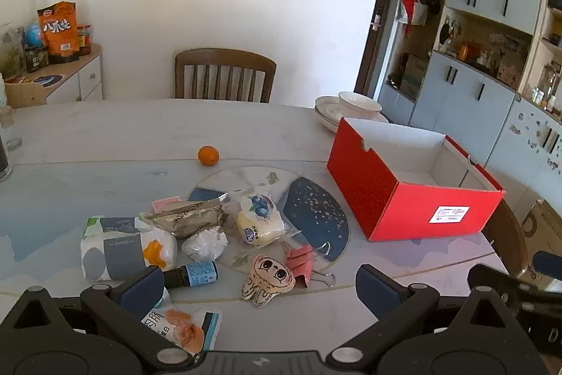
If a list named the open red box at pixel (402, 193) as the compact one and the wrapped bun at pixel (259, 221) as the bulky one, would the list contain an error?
yes

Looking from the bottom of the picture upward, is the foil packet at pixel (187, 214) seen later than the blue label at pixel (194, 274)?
yes

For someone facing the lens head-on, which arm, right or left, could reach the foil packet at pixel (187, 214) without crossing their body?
right

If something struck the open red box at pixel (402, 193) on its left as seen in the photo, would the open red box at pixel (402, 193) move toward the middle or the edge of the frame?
the edge

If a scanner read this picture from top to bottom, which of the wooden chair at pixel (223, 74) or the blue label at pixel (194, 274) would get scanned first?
the wooden chair

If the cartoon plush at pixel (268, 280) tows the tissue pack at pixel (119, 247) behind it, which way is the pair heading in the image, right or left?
right

